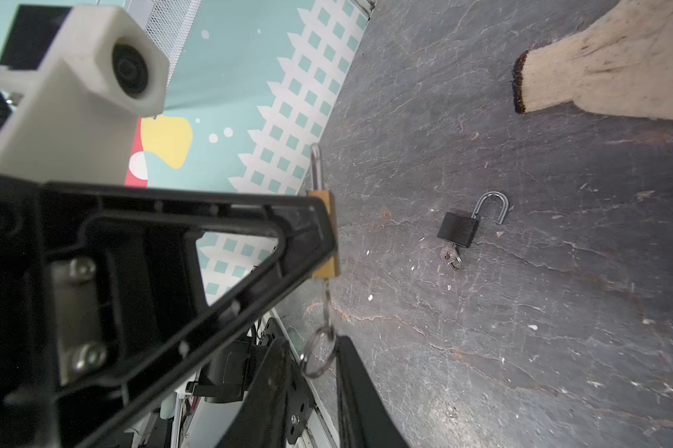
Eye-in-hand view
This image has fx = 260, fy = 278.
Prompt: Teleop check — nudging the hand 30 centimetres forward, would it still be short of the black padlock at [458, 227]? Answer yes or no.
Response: no

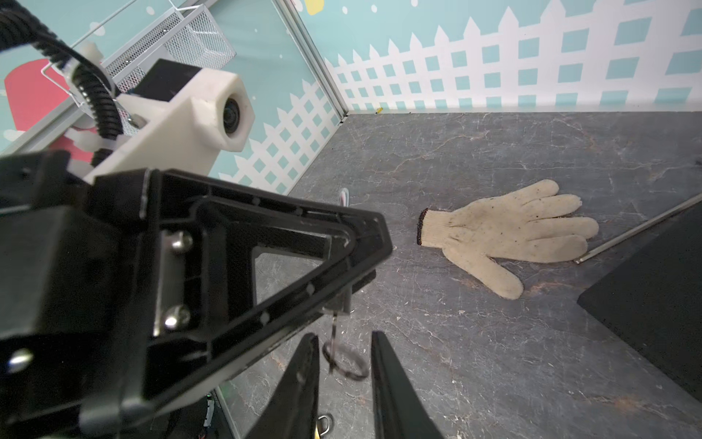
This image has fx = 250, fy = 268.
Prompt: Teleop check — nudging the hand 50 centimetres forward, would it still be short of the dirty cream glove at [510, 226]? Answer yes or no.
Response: no

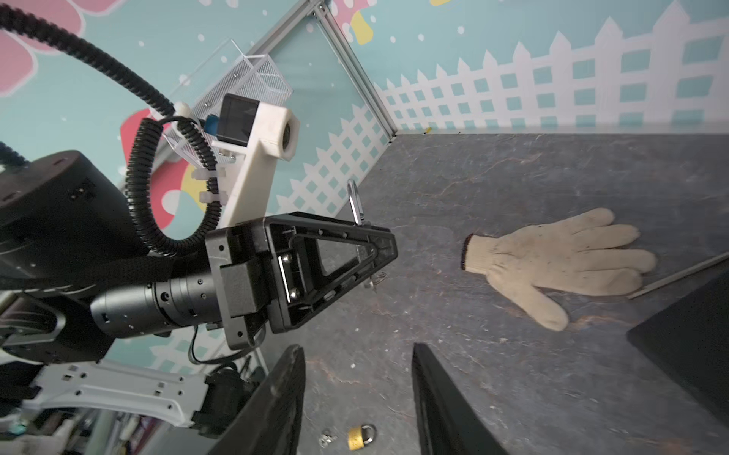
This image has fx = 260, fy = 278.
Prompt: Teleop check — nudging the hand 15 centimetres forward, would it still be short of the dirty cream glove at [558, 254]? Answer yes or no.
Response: yes

